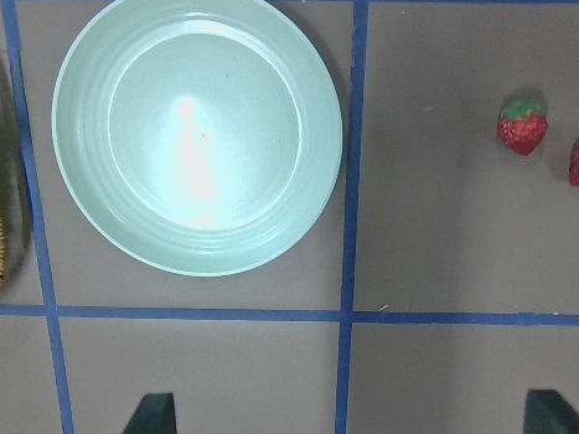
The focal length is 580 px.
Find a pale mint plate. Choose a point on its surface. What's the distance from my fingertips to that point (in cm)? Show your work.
Where the fingertips would meet: pixel (348, 403), depth: about 15.9 cm
Pale mint plate: pixel (196, 118), depth: about 40.9 cm
Forward = object depth - fingertip depth = 40.9 - 15.9 = 25.0 cm
Right of the fingertips: about -8.9 cm
Down from the fingertips: about -14.0 cm
Distance = sqrt(forward^2 + right^2 + down^2) = sqrt(25.0^2 + (-8.9)^2 + (-14.0)^2) = 30.0 cm
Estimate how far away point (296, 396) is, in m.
0.496
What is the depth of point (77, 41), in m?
0.371
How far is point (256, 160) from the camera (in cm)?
41.8
